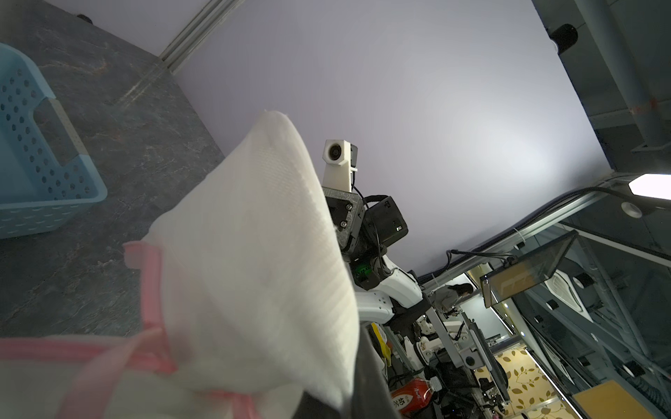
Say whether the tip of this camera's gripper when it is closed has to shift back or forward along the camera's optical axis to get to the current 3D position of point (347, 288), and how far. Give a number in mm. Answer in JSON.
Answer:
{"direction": "back", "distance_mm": 20}

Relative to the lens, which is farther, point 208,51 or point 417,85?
point 208,51

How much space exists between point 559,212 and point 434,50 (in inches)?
21.86

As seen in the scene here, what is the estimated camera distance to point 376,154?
71.9 cm

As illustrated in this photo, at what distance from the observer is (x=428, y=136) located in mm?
692

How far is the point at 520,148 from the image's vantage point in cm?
66.7

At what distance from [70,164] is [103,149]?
149 millimetres

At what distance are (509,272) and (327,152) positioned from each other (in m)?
0.57

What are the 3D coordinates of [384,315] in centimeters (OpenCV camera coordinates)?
(10.5, 23.0, 53.3)

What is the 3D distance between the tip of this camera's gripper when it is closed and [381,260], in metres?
0.30

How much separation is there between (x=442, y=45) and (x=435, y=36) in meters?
0.03

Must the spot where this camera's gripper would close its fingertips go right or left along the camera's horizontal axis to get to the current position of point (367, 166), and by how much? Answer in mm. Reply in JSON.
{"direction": "right", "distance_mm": 90}

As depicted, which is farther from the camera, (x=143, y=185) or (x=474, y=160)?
(x=474, y=160)

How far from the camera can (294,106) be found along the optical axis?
726 millimetres

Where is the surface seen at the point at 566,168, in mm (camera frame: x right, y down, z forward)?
(639, -100, 660)

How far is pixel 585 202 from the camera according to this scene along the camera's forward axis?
2.158 ft

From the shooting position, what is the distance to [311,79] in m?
0.71

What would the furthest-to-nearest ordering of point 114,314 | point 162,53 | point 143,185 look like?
point 162,53
point 143,185
point 114,314

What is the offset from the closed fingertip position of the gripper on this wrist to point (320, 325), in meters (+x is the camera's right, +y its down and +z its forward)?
(-0.005, -0.018, -0.026)

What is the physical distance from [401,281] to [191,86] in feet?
2.71

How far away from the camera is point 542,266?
63.0cm

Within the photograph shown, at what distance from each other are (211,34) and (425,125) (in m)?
0.70

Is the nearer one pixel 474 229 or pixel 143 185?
pixel 143 185

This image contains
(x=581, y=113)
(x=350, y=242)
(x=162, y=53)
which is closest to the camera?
(x=350, y=242)

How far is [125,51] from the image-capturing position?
593mm

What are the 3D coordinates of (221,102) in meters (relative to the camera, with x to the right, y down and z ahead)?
(-0.373, -0.312, 0.750)

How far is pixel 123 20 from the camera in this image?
0.59m
